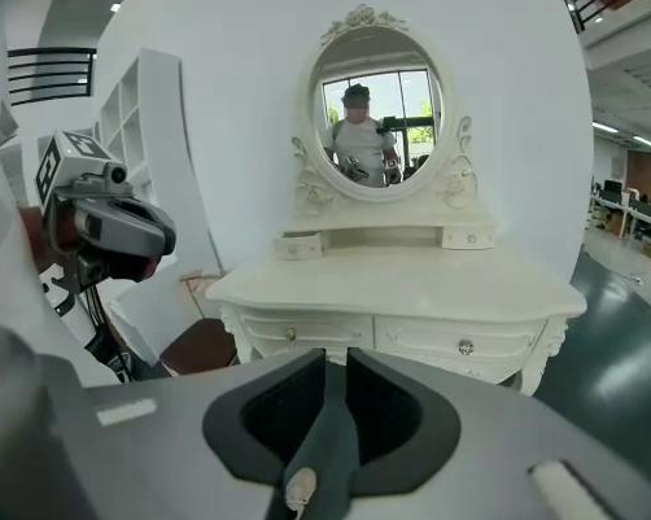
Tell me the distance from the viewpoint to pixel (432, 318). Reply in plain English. 332 millimetres, roughly.
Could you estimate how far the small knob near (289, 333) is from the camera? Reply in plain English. The small knob near (289, 333) sits about 484 millimetres away.
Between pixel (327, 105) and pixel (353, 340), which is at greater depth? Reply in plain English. Probably pixel (327, 105).
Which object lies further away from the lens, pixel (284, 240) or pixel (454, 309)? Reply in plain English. Pixel (284, 240) is deeper.
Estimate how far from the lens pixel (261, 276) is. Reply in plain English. About 580 millimetres from the camera.
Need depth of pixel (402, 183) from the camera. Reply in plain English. That's 607 millimetres.
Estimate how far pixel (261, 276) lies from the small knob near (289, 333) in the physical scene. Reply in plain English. Approximately 197 millimetres.
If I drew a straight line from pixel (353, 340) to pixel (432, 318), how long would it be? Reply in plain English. About 195 millimetres, straight-line.
